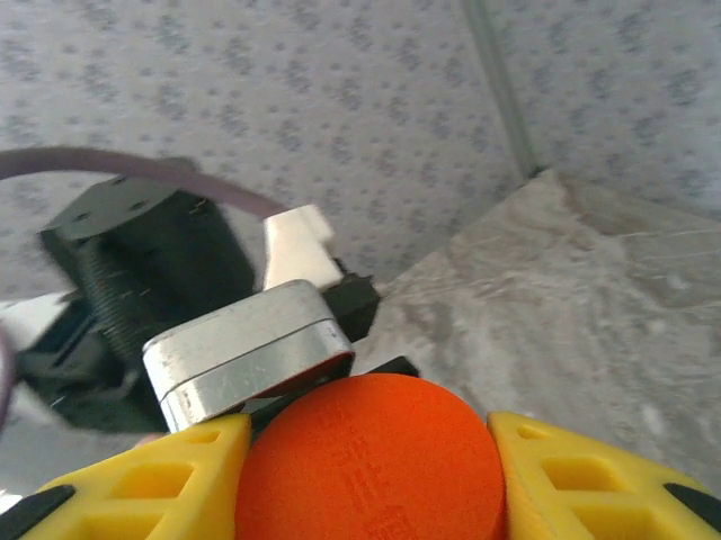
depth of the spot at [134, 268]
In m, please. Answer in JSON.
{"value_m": 0.168}
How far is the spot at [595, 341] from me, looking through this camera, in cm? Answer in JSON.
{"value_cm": 50.2}
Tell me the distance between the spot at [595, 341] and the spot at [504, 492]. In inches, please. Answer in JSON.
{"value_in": 19.8}
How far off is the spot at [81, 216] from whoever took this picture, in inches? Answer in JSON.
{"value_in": 6.7}
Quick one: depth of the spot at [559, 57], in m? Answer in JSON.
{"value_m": 0.624}
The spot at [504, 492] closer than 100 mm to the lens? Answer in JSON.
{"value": true}
